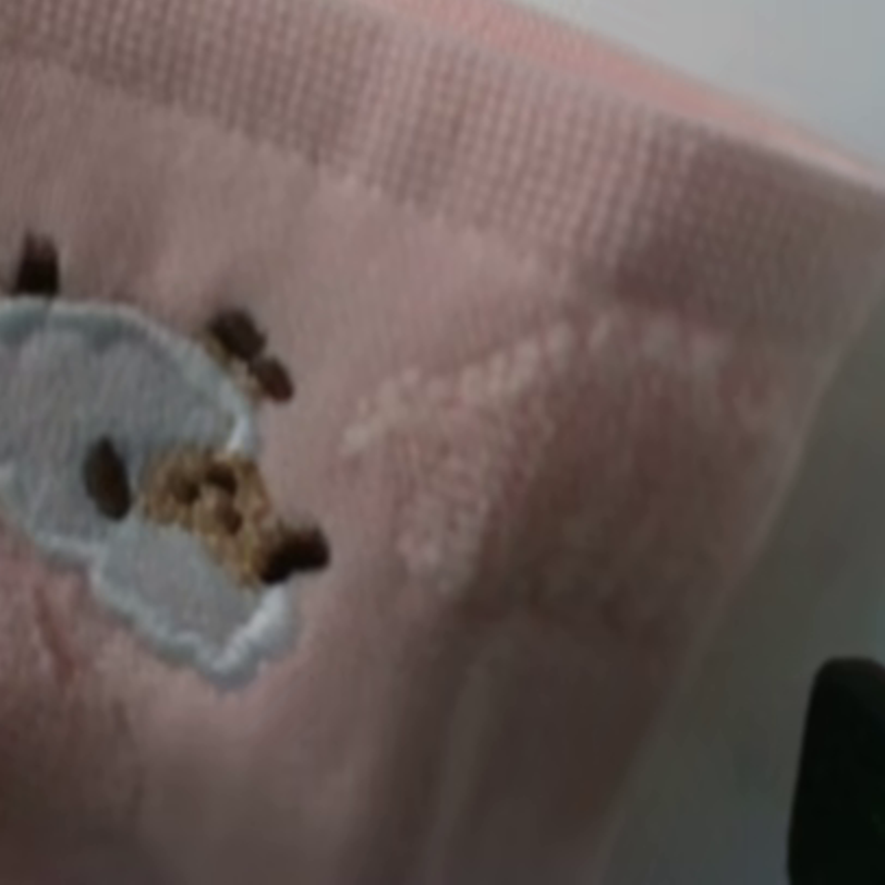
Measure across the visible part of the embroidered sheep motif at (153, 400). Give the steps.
Real span ≈ 2.8 cm
Endpoints: (40, 546), (221, 314)
Apparent span = √((221 - 40)² + (546 - 314)²) = 294 px
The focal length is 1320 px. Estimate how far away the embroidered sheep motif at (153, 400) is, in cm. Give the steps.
Distance from the camera = focal length × real span / apparent span = 1320 × 2.8 / 294 = 12.6 cm
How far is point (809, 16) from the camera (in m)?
0.129
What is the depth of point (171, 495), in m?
0.124
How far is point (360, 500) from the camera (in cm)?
12.0
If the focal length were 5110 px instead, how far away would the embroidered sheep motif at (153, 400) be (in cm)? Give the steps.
Distance from the camera = focal length × real span / apparent span = 5110 × 2.8 / 294 = 48.7 cm
